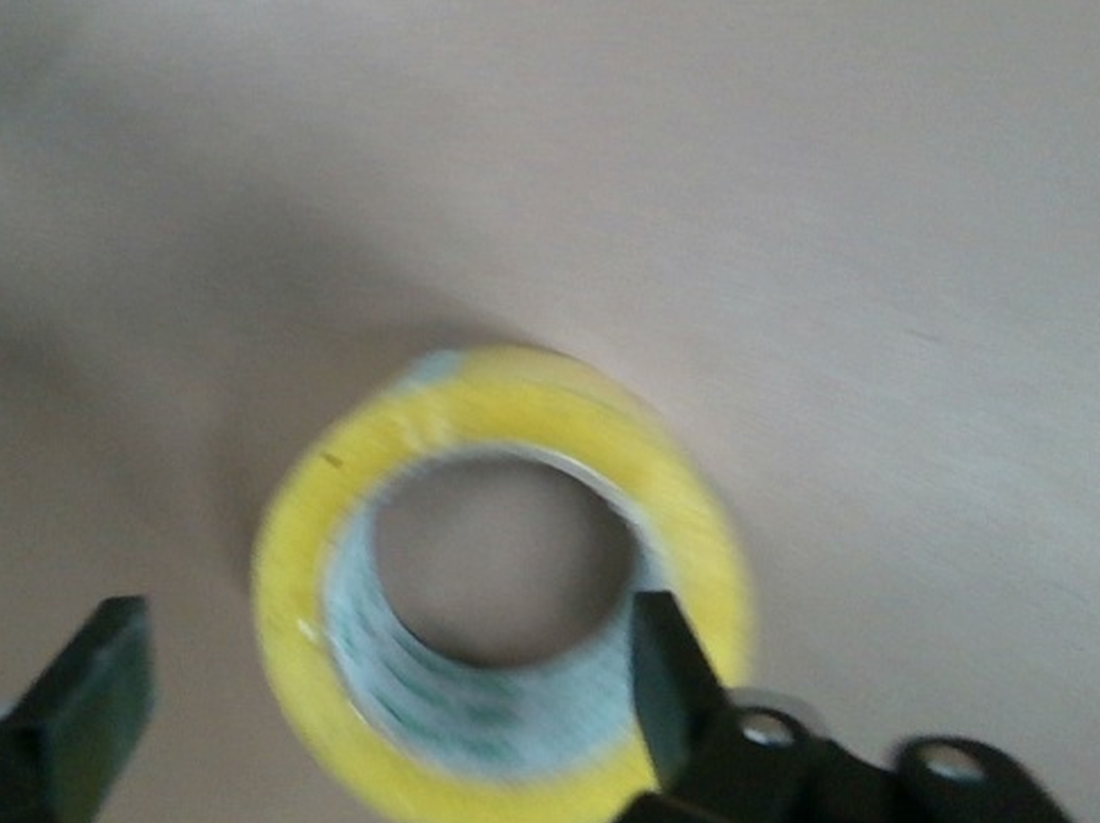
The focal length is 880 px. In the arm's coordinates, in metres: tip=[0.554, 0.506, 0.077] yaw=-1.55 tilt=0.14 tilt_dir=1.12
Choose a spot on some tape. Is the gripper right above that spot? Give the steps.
Tape: pixel (311, 588)
Going straight down, the gripper lands at: (443, 493)
Offset right in the image ~ -0.025 m
Offset up in the image ~ -0.009 m
Image right, in the arm's axes = (cos(yaw), sin(yaw)) = (cos(-1.55), sin(-1.55)) = (0.021, -1.000)
Image up, in the arm's axes = (-sin(yaw), cos(yaw)) = (1.000, 0.021)
Move = offset right * image right + offset up * image up = -0.025 * (0.021, -1.000) + (-0.009) * (1.000, 0.021) = (-0.010, 0.025) m
Target = tip + move = (0.554, 0.506) + (-0.010, 0.025) = (0.544, 0.531) m
Distance to move = sqrt((-0.010)**2 + 0.025**2) = 0.027 m
Lined up (within 0.02 m)? 0.027 >= 0.02, so no
